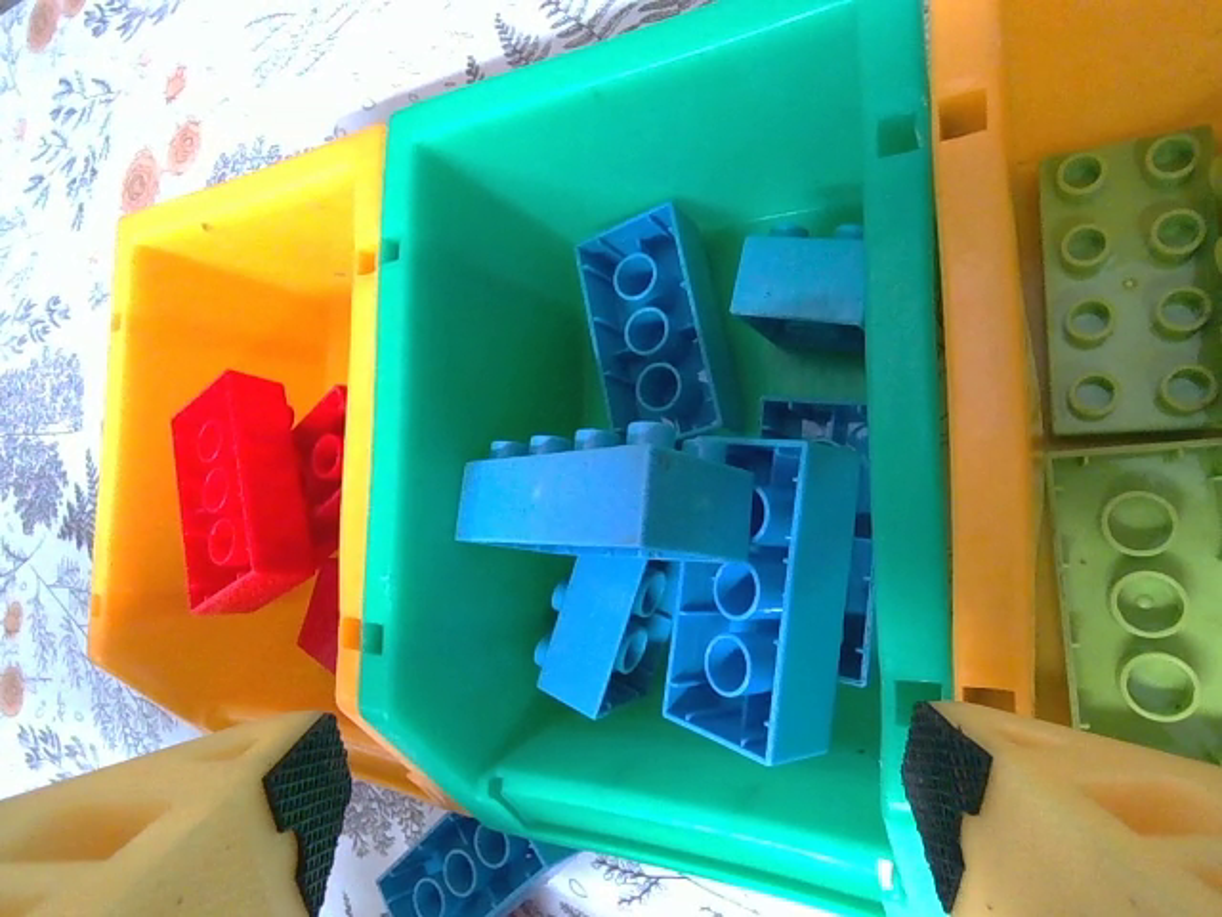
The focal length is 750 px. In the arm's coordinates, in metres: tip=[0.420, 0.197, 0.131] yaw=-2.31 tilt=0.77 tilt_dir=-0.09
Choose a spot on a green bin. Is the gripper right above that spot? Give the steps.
Green bin: at (480, 287)
Spot straight below the gripper: (783, 677)
Offset right in the image ≈ -0.074 m
Offset up in the image ≈ 0.094 m
Image right, in the arm's axes = (cos(yaw), sin(yaw)) = (cos(-2.31), sin(-2.31)) = (-0.674, -0.739)
Image up, in the arm's axes = (-sin(yaw), cos(yaw)) = (0.739, -0.674)
Move = offset right · image right + offset up · image up = -0.074 · (-0.674, -0.739) + 0.094 · (0.739, -0.674) = (0.119, -0.009) m
Goal = tip + move = (0.420, 0.197) + (0.119, -0.009) = (0.539, 0.188) m
Distance to move = √(0.119² + (-0.009)²) = 0.119 m
Lined up (within 0.02 m)? 0.119 ≥ 0.02, so no
